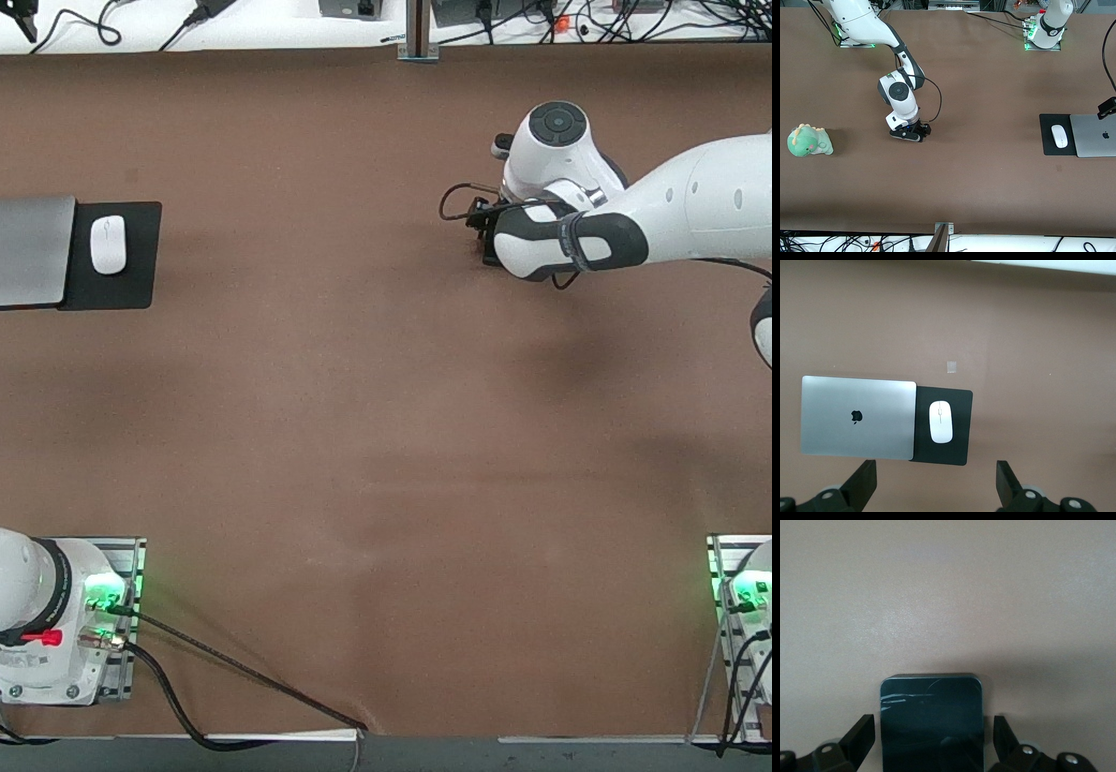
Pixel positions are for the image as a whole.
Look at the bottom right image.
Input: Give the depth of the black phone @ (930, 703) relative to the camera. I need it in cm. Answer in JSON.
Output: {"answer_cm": 14.5}
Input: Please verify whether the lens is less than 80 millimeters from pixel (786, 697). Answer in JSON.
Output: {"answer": false}
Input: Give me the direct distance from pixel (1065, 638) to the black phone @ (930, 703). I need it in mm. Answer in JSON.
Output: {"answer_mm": 110}
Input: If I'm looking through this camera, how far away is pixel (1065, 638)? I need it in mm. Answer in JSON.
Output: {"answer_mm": 150}
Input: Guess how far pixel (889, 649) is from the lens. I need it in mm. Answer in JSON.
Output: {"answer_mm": 161}
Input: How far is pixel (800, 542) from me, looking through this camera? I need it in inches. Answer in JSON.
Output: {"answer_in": 6.6}
